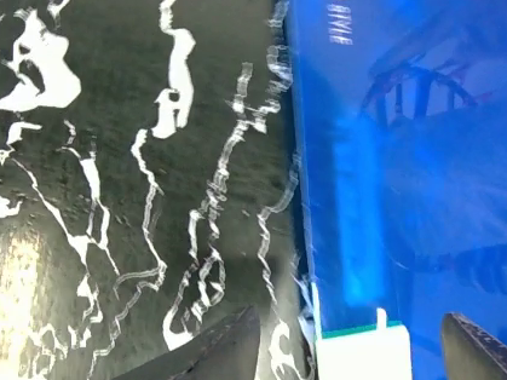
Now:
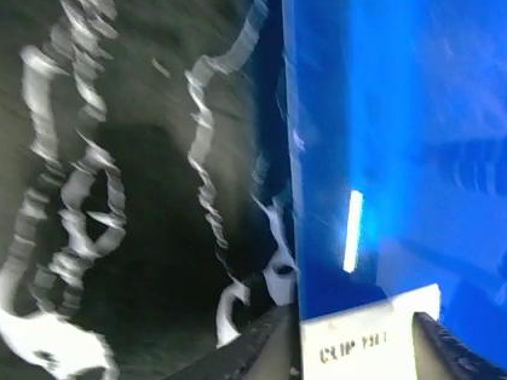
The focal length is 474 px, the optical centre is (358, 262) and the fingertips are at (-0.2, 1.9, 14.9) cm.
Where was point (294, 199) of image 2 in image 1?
[313, 275]
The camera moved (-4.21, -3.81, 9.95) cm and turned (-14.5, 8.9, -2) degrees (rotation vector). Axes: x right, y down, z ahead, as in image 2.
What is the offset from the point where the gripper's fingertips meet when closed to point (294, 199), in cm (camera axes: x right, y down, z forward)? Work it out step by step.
Match in image 1: (313, 275)
Lens distortion: small
With the camera's turn undone = (313, 275) rotated by (14.5, -8.9, 2) degrees = (236, 149)
Shift in x = 236 - 294 = -58 px
Pixels from centre = 236 - 358 = -122 px
Depth = (focal length * move right - pixels from centre * move ahead) / shift = (474 * (-4.21) - (-122) * 9.95) / (-58) = (-1995.54 - (-1213.9)) / (-58) = -781.64 / (-58) = 13.5 cm
Right of the camera = (x - centre x) * depth / focal length = (294 - 358) * 13.5 / 474 = -1.8 cm
Down from the camera = (y - centre y) * depth / focal length = (199 - 262) * 13.5 / 474 = -1.8 cm
Offset = (right, down, depth) - fingertips = (-1.8, -1.8, 13.5) - (-0.2, 1.9, 14.9) = (-1.6, -3.7, -1.4) cm
Between the fingers? no
